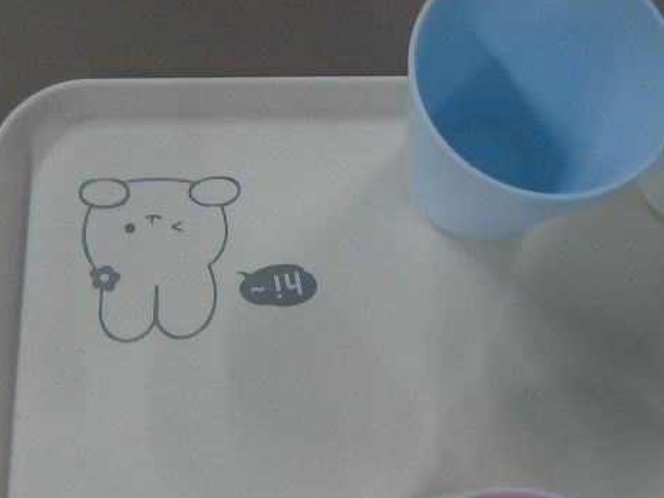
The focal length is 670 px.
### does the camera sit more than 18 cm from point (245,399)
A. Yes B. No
A.

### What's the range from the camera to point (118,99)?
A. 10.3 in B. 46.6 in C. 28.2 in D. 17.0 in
A.

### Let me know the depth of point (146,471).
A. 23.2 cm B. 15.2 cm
A.

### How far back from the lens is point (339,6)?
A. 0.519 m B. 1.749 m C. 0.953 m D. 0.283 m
D.

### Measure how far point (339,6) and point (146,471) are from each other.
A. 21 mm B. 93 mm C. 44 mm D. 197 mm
D.

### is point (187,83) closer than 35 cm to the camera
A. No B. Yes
B.

